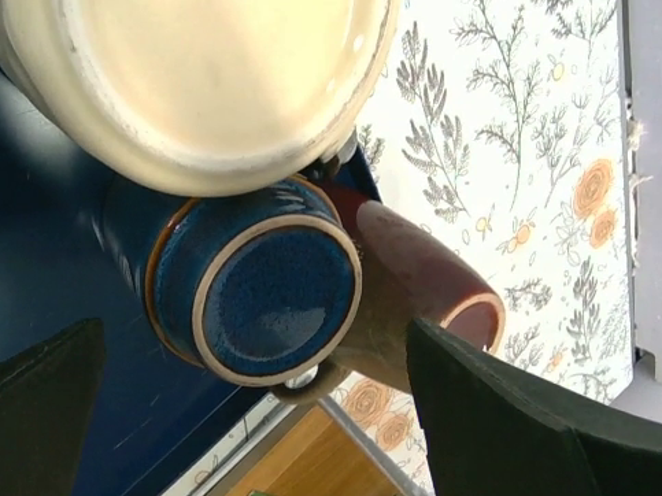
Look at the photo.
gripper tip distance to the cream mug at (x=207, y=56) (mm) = 75
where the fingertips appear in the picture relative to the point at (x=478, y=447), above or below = above
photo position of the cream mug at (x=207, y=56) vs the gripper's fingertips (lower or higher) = higher
